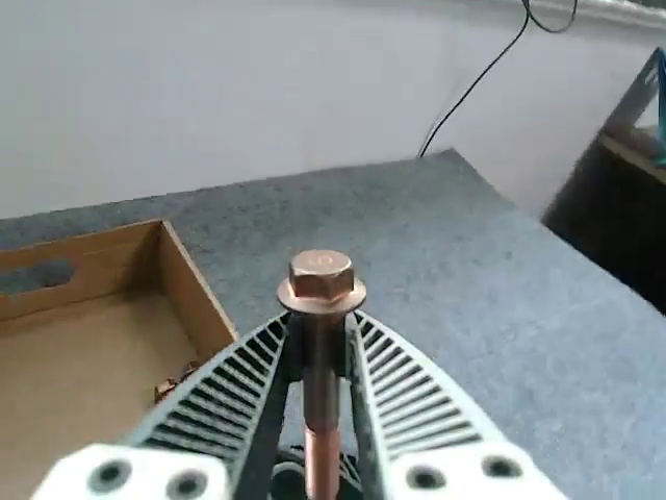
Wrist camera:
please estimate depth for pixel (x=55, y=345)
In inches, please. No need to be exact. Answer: about 13 in
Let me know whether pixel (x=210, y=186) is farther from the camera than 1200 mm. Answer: no
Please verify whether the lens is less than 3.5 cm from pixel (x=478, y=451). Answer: no
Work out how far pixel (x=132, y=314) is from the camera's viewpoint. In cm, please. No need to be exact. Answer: about 37 cm
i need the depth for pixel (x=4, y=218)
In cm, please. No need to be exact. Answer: about 42 cm
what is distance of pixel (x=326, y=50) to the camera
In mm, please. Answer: about 488 mm
